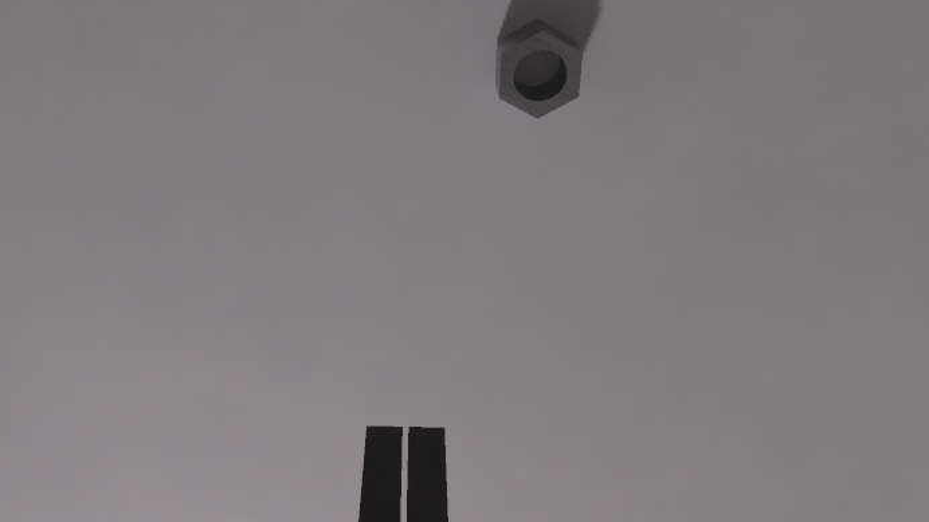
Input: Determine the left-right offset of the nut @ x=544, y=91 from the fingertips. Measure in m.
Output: right 0.028 m
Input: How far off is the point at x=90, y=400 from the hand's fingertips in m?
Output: 0.122 m
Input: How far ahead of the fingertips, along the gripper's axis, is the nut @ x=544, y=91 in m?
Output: 0.065 m
